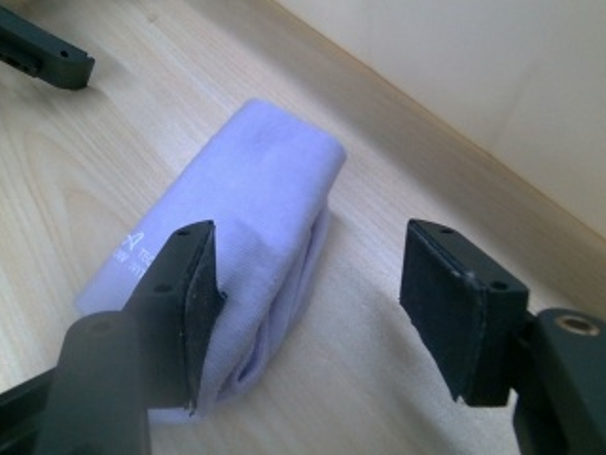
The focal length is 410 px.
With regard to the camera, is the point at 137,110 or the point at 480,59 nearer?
the point at 480,59

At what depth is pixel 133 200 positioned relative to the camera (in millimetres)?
156

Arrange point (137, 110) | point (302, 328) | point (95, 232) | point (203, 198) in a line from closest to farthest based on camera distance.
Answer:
1. point (203, 198)
2. point (302, 328)
3. point (95, 232)
4. point (137, 110)

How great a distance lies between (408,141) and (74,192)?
0.433 feet

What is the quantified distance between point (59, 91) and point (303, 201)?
140mm

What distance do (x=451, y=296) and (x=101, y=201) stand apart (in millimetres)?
135

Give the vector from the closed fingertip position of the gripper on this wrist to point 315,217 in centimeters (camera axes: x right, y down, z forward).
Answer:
(0.3, -1.0, 1.3)

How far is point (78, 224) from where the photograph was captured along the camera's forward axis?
15.3 centimetres

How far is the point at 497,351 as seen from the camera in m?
0.072

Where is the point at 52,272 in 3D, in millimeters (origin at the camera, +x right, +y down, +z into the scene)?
(-93, 16, 145)

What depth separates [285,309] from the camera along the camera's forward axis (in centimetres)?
12.5

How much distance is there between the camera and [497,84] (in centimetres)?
12.0

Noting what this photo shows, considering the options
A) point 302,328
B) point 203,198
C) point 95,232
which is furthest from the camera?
point 95,232

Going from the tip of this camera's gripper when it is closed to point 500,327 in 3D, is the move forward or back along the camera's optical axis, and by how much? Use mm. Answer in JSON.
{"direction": "back", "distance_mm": 42}

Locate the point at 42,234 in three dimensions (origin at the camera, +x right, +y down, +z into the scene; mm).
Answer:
(-101, 3, 152)

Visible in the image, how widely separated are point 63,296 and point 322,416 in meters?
0.098

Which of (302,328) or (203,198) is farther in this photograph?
(302,328)

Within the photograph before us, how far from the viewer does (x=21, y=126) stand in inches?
6.96

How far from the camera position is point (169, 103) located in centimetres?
17.5

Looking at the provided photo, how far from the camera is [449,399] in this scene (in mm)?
119

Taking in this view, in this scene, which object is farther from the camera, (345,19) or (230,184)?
(345,19)

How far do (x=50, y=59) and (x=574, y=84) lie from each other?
0.182 m

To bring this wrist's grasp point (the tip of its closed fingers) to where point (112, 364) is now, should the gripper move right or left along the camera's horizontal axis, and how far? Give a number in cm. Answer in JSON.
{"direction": "left", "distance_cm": 2.7}

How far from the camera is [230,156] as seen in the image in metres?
0.115

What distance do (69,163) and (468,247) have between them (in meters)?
0.157

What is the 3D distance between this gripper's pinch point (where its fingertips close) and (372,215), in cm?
4.0

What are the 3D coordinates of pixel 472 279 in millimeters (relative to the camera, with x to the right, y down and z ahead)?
(29, 9, 73)
